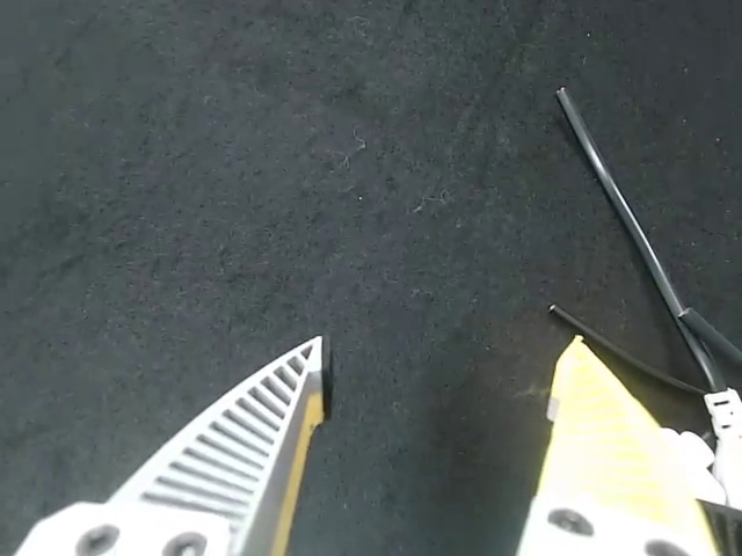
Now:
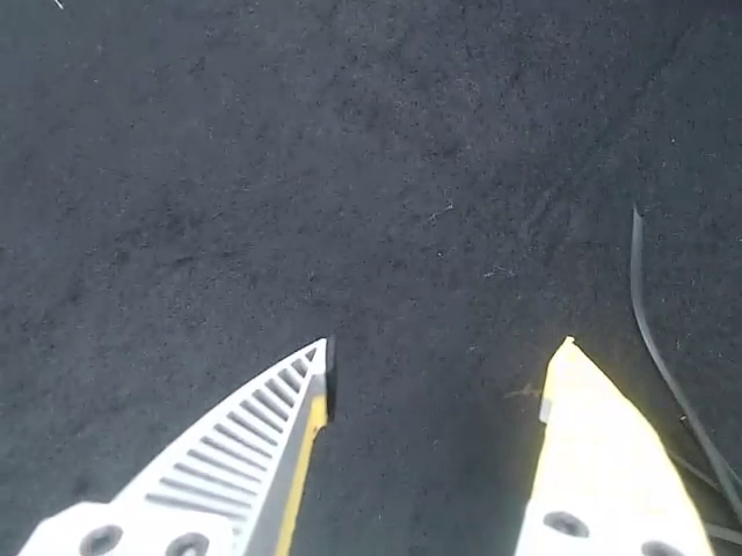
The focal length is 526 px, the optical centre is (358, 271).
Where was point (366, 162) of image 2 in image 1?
[264, 119]
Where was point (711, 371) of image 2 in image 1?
[689, 262]
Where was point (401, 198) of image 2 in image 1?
[308, 148]
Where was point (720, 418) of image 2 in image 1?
[713, 312]
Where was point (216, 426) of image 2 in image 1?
on the gripper
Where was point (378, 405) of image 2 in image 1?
hidden
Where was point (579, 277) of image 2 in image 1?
[519, 192]
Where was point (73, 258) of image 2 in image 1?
out of view
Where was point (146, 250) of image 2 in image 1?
[29, 259]
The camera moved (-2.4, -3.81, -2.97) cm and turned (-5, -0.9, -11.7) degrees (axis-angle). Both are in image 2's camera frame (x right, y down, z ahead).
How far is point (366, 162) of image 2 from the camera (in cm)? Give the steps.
Match in image 1: (264, 119)
Lens distortion: small
Corrected for the turn = (264, 119) rotated by (5, 0.9, 11.7) degrees = (308, 53)
Parallax in y = 53 - 162 = -109 px
Pixels from centre = 53 - 271 = -218 px
Depth = (focal length * move down - pixels from centre * move ahead) / parallax = (526 * (-3.81) - (-218) * (-2.97)) / (-109) = (-2004.06 - 647.46) / (-109) = -2651.52 / (-109) = 24.3 cm
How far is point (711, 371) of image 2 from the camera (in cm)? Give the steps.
Match in image 1: (689, 262)
Lens distortion: small
Corrected for the turn = (689, 262) rotated by (5, 0.9, 11.7) degrees = (700, 285)
Parallax in y = 285 - 371 = -86 px
Pixels from centre = 285 - 271 = 14 px
Depth = (focal length * move down - pixels from centre * move ahead) / parallax = (526 * (-3.81) - 14 * (-2.97)) / (-86) = (-2004.06 - (-41.58)) / (-86) = -1962.48 / (-86) = 22.8 cm
